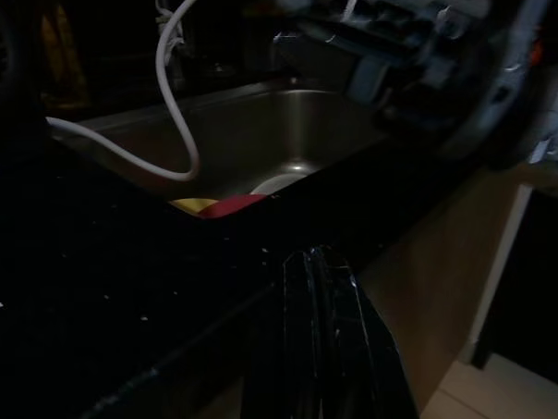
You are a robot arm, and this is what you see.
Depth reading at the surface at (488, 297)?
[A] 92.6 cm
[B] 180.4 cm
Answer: [A]
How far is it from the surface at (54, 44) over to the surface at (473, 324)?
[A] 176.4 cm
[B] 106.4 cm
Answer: [B]
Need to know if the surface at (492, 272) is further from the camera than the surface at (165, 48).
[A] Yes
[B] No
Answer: [A]
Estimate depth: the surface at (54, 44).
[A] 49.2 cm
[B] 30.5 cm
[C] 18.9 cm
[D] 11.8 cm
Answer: [A]
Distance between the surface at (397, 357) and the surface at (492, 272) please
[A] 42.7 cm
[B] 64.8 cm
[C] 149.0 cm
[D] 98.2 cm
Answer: [D]
